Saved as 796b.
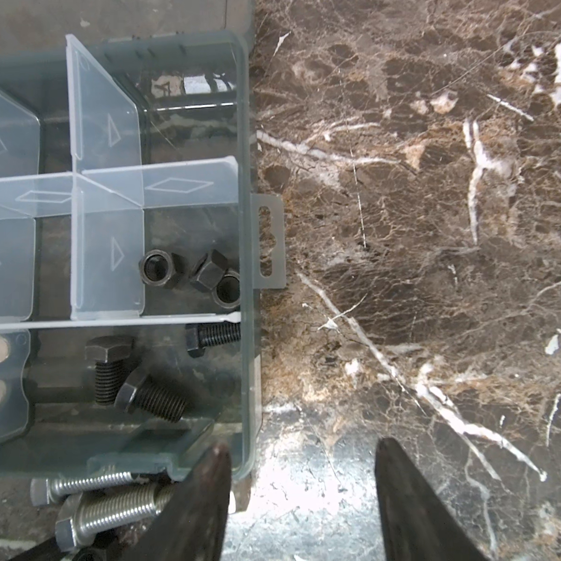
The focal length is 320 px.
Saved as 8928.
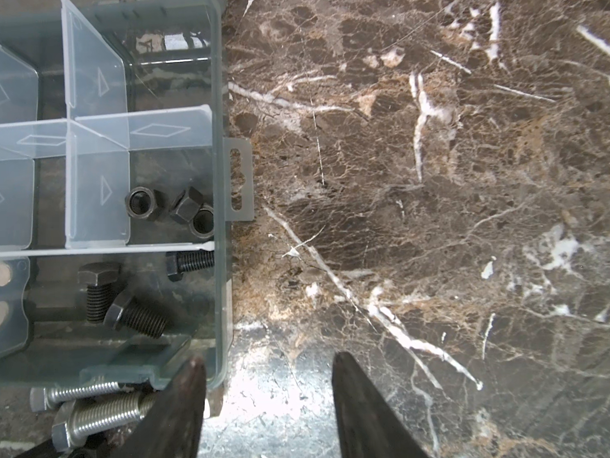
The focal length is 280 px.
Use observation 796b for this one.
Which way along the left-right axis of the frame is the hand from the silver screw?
right
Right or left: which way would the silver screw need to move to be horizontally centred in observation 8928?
right
